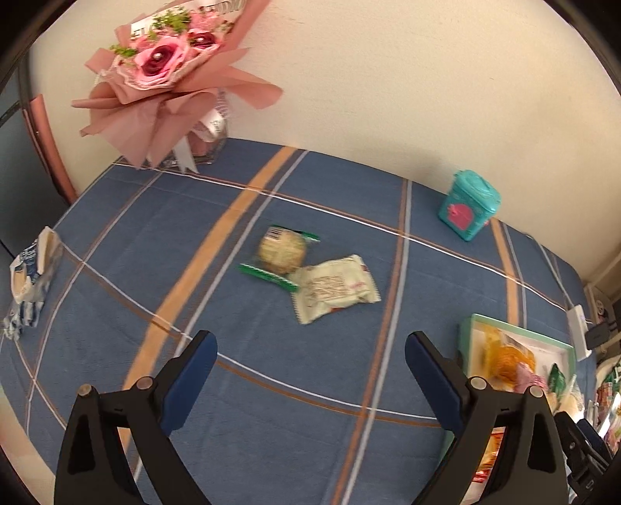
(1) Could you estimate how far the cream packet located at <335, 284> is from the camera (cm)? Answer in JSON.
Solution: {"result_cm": 24.2}
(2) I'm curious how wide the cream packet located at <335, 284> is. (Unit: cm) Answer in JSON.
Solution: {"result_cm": 5.2}
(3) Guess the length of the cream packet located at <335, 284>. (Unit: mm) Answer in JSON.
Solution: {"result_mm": 88}
